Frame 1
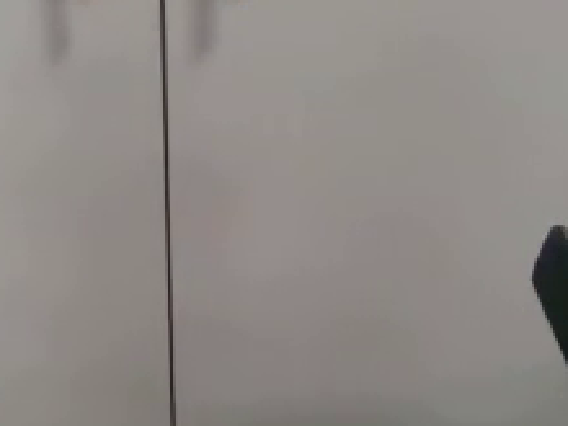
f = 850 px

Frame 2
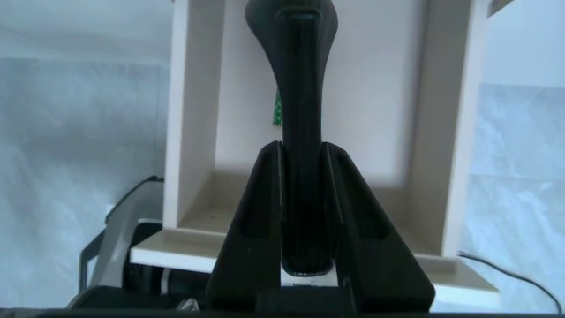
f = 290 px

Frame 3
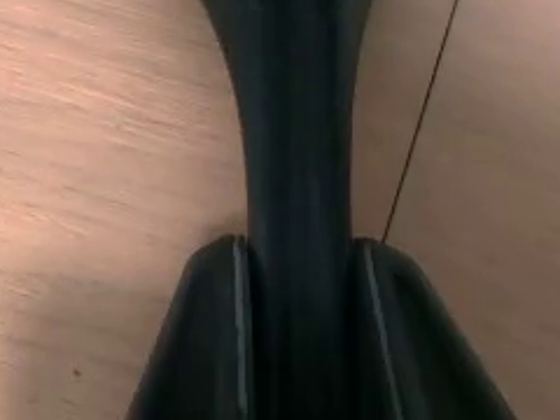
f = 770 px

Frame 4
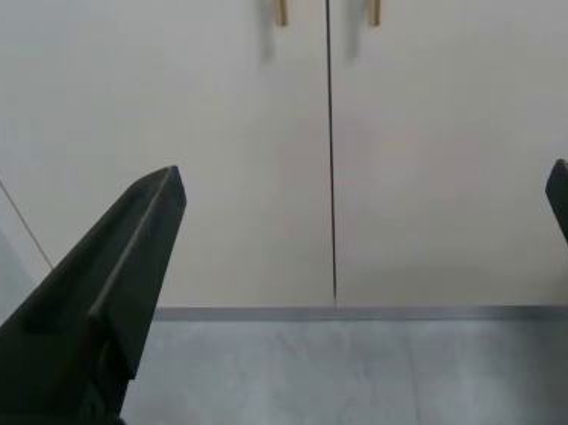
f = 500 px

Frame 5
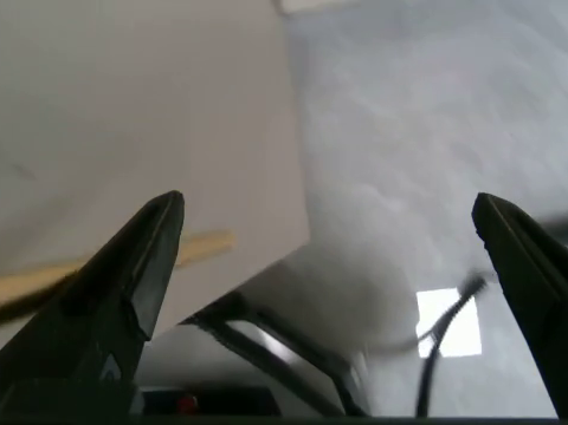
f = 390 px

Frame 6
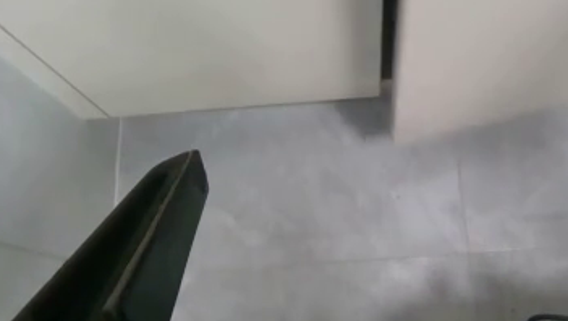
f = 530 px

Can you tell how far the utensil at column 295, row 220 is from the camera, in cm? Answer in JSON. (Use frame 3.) {"estimate_cm": 11.2}
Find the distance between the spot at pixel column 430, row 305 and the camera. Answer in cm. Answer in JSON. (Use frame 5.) {"estimate_cm": 72.8}
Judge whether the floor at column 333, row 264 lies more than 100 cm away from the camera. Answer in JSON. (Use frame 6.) {"estimate": false}
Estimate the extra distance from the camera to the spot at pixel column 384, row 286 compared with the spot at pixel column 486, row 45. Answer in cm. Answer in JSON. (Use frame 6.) {"estimate_cm": 16.0}
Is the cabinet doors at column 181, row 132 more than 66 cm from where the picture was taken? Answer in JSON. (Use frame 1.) {"estimate": false}
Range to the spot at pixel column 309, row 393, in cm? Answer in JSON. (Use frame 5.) {"estimate_cm": 58.7}
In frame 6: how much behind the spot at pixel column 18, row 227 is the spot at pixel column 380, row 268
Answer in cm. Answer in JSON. {"estimate_cm": 14.5}
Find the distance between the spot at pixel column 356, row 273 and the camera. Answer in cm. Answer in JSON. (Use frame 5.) {"estimate_cm": 74.8}
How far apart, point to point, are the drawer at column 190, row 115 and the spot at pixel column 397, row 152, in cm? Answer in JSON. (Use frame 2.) {"estimate_cm": 29.9}
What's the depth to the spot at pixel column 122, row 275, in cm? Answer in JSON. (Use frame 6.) {"estimate_cm": 9.7}
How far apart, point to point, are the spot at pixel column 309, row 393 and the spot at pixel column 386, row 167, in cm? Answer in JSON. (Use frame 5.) {"estimate_cm": 41.5}
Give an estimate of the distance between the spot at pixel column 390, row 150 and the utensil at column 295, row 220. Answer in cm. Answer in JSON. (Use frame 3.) {"estimate_cm": 2.8}
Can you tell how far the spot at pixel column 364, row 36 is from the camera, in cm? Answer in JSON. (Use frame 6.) {"estimate_cm": 58.9}
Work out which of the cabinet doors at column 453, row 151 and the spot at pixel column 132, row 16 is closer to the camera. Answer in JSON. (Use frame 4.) {"estimate": "spot at pixel column 132, row 16"}
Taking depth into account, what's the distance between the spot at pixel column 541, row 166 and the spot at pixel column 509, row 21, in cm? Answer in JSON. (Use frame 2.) {"estimate_cm": 61.3}
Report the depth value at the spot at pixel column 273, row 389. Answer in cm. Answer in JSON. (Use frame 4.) {"estimate_cm": 74.1}
